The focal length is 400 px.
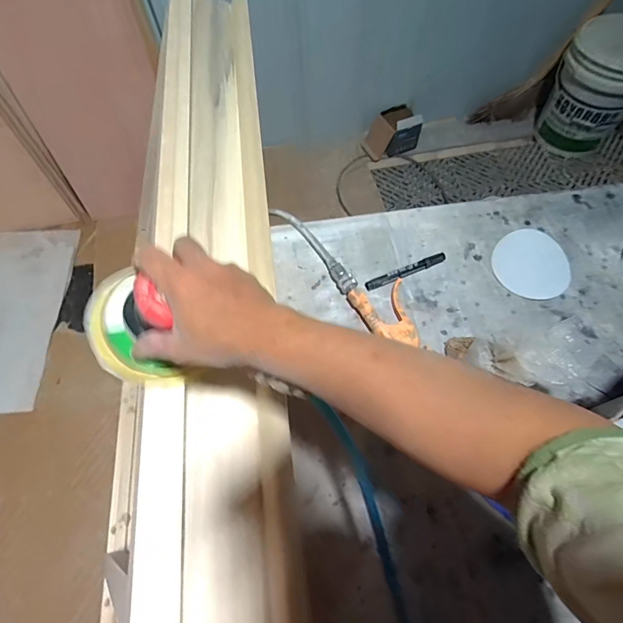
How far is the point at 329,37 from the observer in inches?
55.35

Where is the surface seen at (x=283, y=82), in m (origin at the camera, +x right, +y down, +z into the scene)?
(-0.106, -0.866, 1.500)

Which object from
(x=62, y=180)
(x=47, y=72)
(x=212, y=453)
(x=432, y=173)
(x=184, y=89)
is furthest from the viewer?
(x=432, y=173)

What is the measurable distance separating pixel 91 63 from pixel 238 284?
1.24 metres

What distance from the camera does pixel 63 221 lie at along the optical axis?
4.794 ft

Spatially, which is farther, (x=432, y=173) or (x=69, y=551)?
(x=432, y=173)

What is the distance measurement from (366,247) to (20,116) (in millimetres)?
1251

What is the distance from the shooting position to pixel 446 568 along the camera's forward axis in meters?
0.45

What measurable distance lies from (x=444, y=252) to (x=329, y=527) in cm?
42.9

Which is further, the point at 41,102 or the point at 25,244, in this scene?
the point at 25,244

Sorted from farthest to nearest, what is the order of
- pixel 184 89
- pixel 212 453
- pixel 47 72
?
pixel 47 72 > pixel 184 89 > pixel 212 453

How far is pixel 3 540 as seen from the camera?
103.7 cm

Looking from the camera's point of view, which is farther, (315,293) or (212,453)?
(315,293)

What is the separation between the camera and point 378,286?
1.962ft

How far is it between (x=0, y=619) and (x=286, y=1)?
1895mm

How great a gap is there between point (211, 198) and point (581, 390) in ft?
1.67

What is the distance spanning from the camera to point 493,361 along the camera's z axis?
0.51m

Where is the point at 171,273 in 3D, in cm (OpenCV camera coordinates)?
(-10.4, -2.8, 29.6)

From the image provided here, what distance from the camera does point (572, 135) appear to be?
1.73 meters

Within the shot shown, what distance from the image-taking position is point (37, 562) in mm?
1017

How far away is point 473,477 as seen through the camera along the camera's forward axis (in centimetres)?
24.9

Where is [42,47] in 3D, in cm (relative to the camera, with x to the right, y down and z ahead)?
(-75.7, -74.1, 111.5)

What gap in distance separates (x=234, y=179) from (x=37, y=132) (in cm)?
110.4
